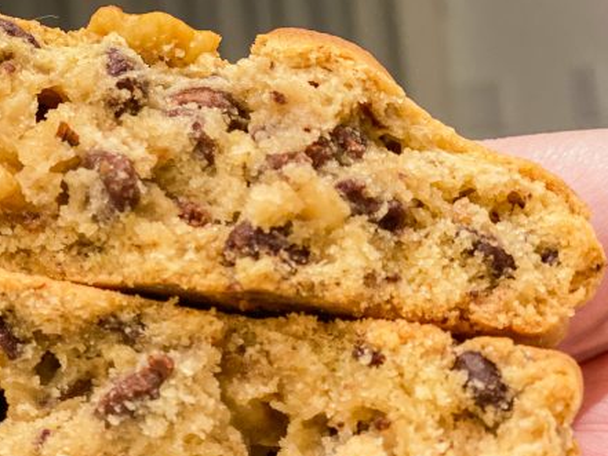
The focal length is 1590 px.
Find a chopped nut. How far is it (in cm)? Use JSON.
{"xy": [155, 35], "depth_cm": 20.5}
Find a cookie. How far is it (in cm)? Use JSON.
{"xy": [130, 420], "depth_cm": 18.9}
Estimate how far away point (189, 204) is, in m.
0.20
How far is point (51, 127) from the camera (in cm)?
19.6
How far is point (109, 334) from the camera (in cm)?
19.4
